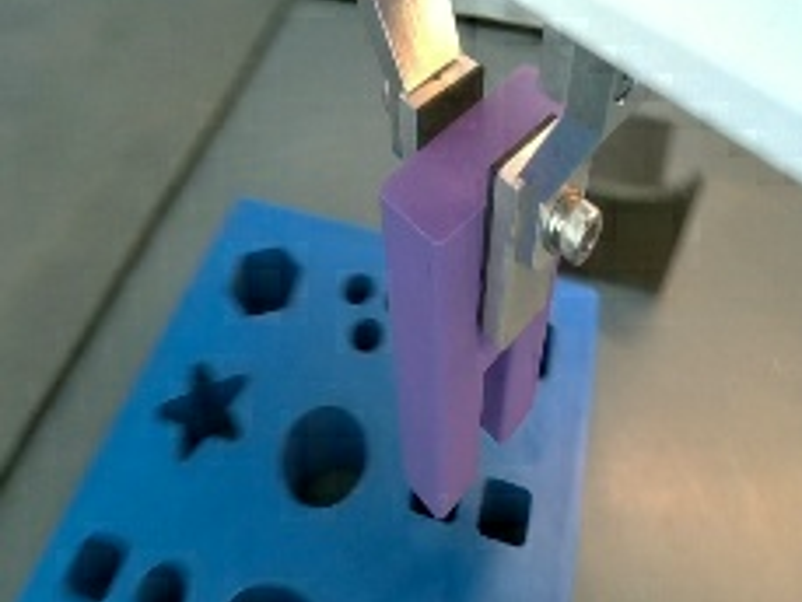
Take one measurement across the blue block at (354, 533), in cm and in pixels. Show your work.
Actual size ≈ 22.7 cm
Edge pixels: (93, 466), (568, 589)
Size in the image = √((568 - 93)² + (589 - 466)²) = 491 px
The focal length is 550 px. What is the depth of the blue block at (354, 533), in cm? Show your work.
Distance from the camera = focal length · actual size / size in the image = 550 · 22.7 / 491 = 25.4 cm
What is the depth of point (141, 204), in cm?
40.1
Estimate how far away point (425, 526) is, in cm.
25.2
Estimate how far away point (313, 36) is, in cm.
52.5
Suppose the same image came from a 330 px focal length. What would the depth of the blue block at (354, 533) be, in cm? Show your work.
Distance from the camera = focal length · actual size / size in the image = 330 · 22.7 / 491 = 15.3 cm
